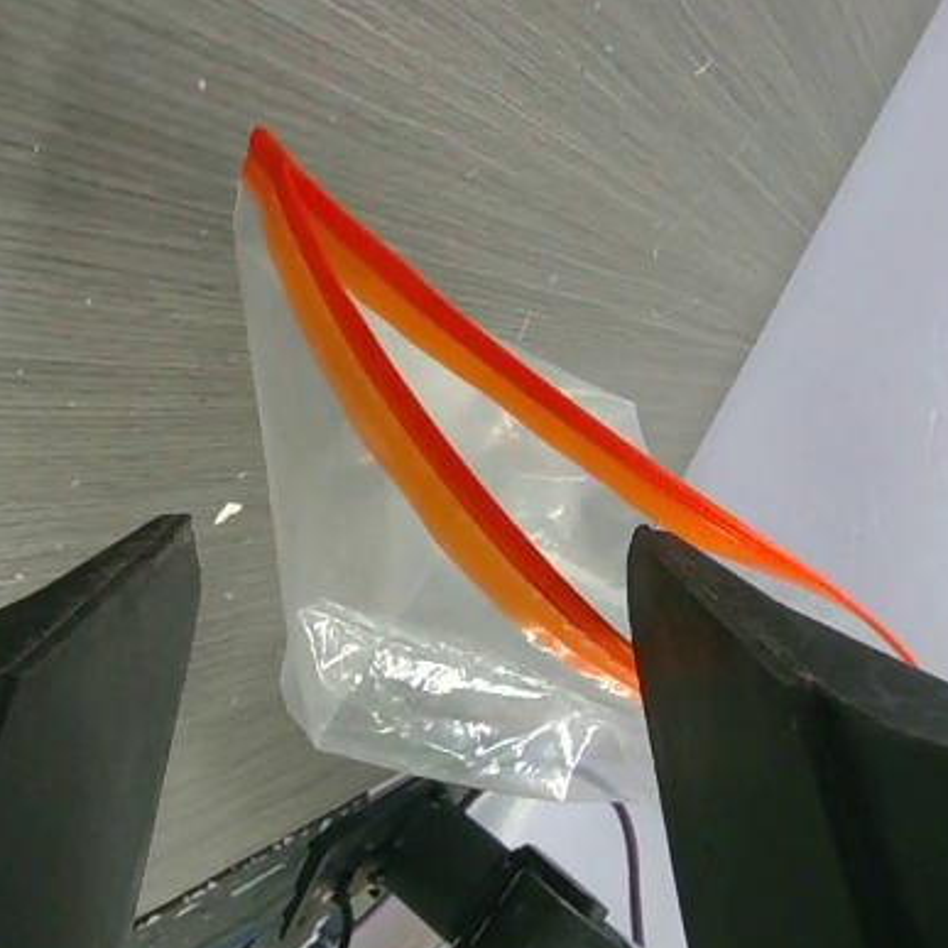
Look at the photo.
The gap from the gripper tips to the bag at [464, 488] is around 18 millimetres.
